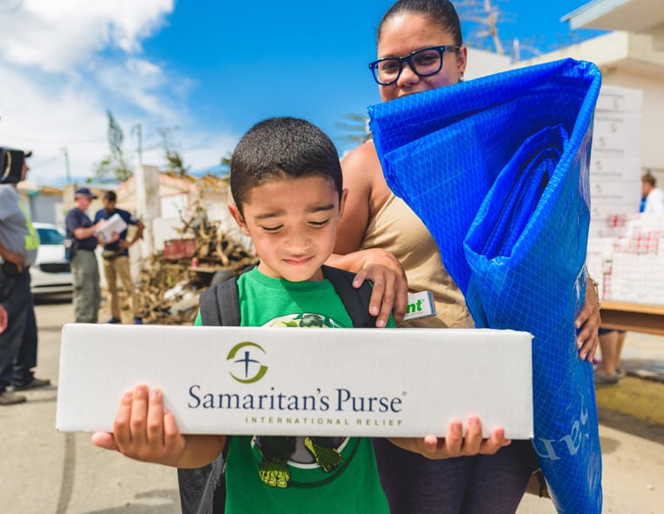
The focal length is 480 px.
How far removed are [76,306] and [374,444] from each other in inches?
228

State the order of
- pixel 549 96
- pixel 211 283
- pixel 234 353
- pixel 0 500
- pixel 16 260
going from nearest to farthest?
pixel 234 353 → pixel 549 96 → pixel 0 500 → pixel 16 260 → pixel 211 283

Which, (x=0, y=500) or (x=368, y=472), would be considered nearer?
(x=368, y=472)

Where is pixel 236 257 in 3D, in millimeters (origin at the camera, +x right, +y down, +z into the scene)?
(-1332, 12, 6699)

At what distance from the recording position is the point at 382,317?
1043 mm

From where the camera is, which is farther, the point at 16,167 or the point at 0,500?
the point at 16,167

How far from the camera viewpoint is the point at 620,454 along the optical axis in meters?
2.89

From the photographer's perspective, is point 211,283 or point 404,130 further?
point 211,283

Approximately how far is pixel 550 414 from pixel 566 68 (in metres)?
0.74

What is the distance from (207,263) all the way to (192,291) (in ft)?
1.72

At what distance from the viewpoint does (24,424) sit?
11.4 feet

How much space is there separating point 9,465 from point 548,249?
3330 millimetres

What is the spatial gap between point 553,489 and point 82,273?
246 inches

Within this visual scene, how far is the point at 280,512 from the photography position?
1013mm

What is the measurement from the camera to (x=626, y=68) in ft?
32.9

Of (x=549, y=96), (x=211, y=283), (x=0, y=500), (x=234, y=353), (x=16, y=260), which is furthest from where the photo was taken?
(x=211, y=283)

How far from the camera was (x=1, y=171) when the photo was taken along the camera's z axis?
3.91m

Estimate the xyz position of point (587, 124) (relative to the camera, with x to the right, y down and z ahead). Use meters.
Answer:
(0.51, -0.27, 0.96)

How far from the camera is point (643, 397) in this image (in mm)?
3895

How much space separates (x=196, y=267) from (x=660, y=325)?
17.8ft

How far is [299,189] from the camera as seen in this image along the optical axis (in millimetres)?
969

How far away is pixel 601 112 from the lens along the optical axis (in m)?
3.05

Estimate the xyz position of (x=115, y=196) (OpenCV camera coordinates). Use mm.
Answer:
(-3181, -880, 7020)
